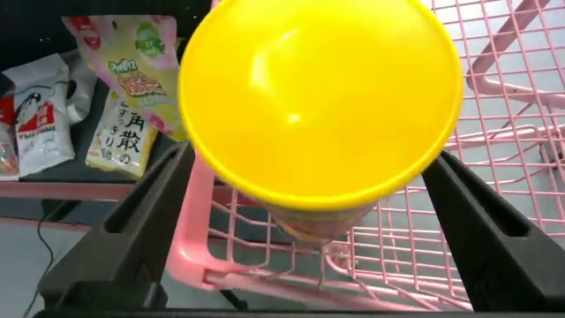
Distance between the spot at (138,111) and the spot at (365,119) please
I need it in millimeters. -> 405 millimeters
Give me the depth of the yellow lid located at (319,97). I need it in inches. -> 2.9 inches
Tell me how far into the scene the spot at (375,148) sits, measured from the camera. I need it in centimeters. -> 6.5 centimeters
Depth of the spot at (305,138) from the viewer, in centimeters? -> 7.0 centimeters
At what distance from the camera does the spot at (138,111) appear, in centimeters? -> 40.3 centimeters
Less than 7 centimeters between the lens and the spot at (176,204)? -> no
